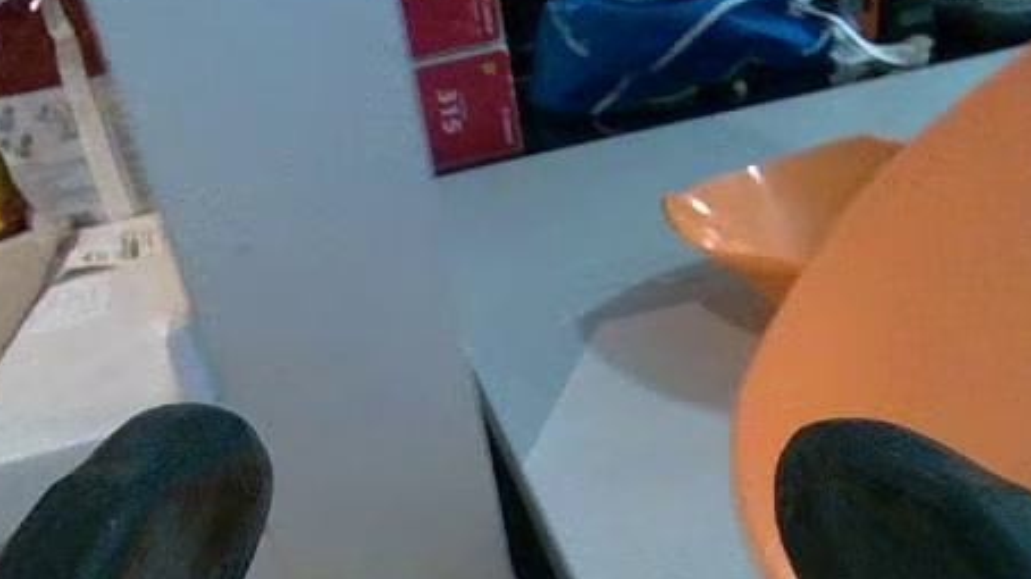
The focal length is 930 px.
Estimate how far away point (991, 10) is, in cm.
97.0
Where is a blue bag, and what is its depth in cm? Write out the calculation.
Position in the image: (636, 35)
Endpoints: (533, 55), (809, 1)
Apparent span = √((809 − 533)² + (55 − 1)²) = 281 px
Real span ≈ 29.3 cm
Depth = focal length × real span / apparent span = 930 × 29.3 / 281 = 97.0 cm
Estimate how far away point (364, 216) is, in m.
0.326
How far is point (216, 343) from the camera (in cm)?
34.0
